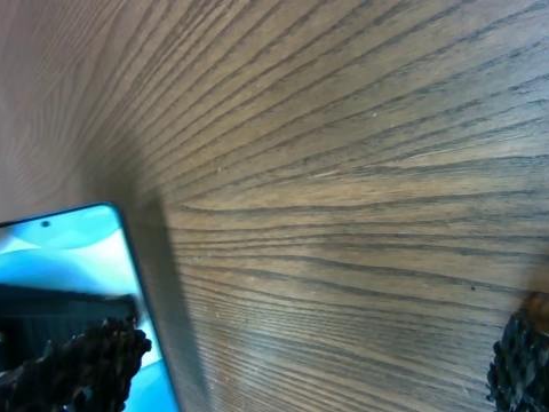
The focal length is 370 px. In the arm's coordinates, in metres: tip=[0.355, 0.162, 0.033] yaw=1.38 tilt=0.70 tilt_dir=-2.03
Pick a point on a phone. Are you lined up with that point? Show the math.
Phone: pixel (62, 251)
Where the gripper would land, going straight down: (402, 280)
Error right in the picture ≈ -0.176 m
Error up in the picture ≈ -0.019 m (measured in the arm's xy plane; from this camera angle, the point appears above the landing spot)
Picture right, in the arm's axes = (cos(yaw), sin(yaw)) = (cos(1.38), sin(1.38)) = (0.190, 0.982)
Picture up, in the arm's axes = (-sin(yaw), cos(yaw)) = (-0.982, 0.190)
Move = error right · picture right + error up · picture up = -0.176 · (0.190, 0.982) + (-0.019) · (-0.982, 0.190) = (-0.015, -0.176) m
Target = tip + move = (0.355, 0.162) + (-0.015, -0.176) = (0.340, -0.014) m
Distance to move = √((-0.015)² + (-0.176)²) = 0.177 m
Lined up (within 0.02 m)? 0.177 ≥ 0.02, so no
